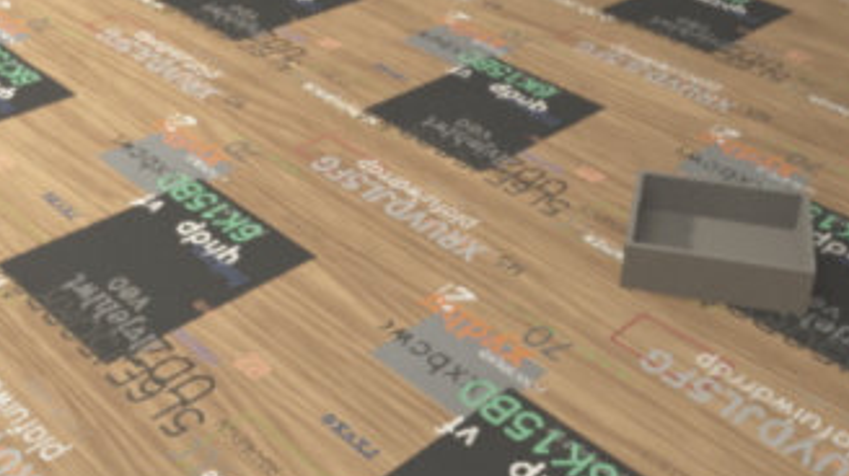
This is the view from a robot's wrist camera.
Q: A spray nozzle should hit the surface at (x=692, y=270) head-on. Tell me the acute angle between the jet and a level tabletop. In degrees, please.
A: 1
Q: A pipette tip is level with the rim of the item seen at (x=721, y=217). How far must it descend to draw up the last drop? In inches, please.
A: 0.8
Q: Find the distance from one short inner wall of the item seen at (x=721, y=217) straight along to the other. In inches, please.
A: 2.8
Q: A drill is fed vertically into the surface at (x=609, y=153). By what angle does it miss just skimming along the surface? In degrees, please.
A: 90
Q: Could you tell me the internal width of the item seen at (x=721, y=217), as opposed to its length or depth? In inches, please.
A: 2.2
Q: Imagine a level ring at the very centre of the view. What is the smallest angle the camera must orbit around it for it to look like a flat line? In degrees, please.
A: 35
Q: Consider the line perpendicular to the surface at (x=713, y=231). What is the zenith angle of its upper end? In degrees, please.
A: 2
